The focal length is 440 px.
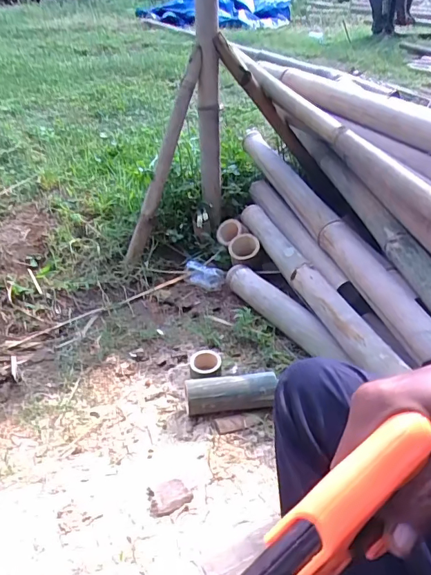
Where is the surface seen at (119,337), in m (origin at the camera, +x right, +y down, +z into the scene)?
(-0.213, 0.112, 0.988)

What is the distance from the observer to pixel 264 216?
1200 millimetres

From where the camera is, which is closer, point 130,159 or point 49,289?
point 49,289

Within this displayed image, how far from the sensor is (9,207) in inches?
52.12

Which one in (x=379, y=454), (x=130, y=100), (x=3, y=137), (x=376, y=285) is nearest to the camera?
(x=379, y=454)

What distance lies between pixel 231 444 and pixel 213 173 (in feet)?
2.60

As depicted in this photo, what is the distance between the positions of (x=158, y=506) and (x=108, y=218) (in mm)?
841

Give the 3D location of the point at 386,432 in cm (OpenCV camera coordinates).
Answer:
(9.4, 7.9, 24.4)

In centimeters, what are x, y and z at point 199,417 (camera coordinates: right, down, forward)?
(-2.8, 23.2, 79.0)

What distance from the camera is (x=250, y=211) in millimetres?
1219

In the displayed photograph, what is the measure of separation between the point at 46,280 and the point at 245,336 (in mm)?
522

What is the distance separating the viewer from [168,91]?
220.9cm

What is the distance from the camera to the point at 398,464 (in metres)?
0.24

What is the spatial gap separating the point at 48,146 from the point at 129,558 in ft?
4.74

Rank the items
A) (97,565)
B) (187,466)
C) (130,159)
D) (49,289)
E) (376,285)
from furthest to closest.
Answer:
(130,159)
(49,289)
(376,285)
(187,466)
(97,565)

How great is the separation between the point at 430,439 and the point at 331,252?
796 millimetres

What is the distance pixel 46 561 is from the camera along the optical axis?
595 mm

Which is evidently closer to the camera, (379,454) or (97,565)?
(379,454)

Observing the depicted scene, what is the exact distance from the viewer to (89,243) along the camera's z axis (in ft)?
3.92

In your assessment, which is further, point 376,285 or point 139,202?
point 139,202

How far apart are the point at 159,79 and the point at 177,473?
2.17 metres

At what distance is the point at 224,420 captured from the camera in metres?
0.77

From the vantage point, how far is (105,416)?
808 millimetres
